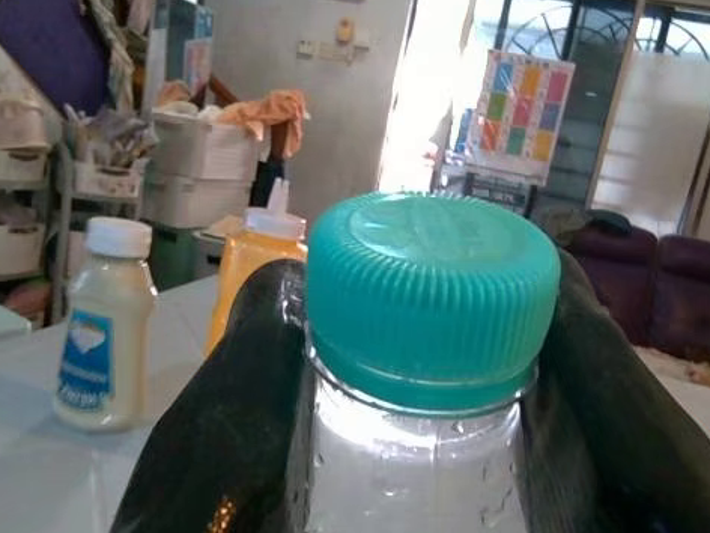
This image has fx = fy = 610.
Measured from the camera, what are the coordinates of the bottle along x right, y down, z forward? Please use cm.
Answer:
-16.0, 8.4, 38.4
